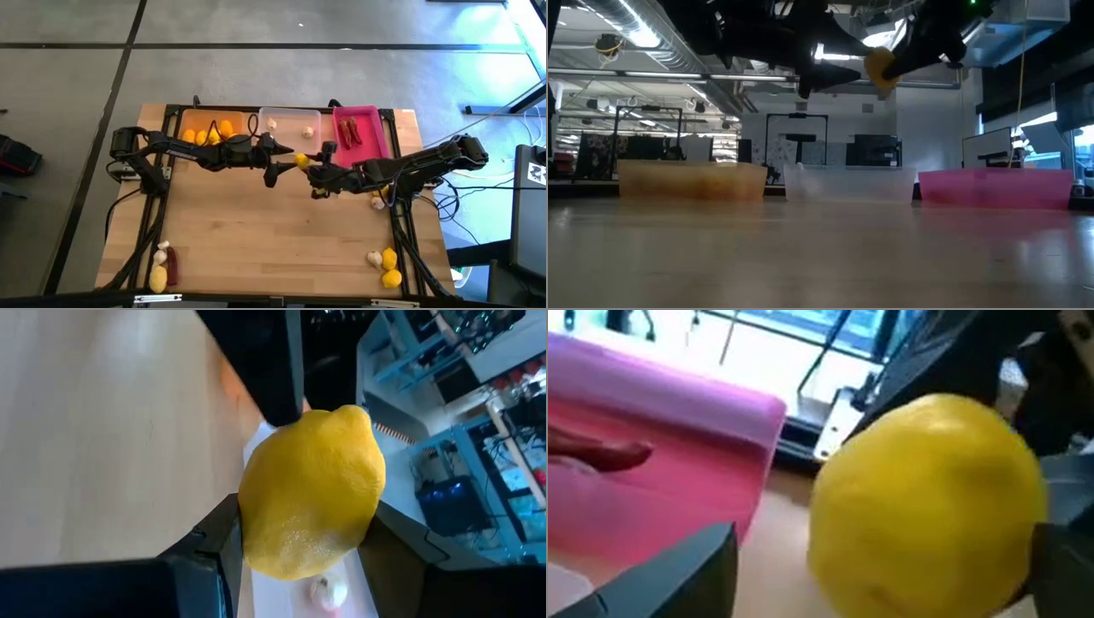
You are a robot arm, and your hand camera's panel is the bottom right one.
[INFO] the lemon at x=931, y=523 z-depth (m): 0.113
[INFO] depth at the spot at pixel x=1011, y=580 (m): 0.120
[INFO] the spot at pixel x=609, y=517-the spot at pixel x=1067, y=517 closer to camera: spot at pixel x=1067, y=517
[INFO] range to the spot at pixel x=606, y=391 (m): 0.523
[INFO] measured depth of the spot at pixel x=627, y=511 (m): 0.363
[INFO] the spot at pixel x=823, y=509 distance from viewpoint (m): 0.125
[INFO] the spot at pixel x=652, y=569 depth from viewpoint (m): 0.083
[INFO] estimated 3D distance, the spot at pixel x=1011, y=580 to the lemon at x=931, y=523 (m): 0.023
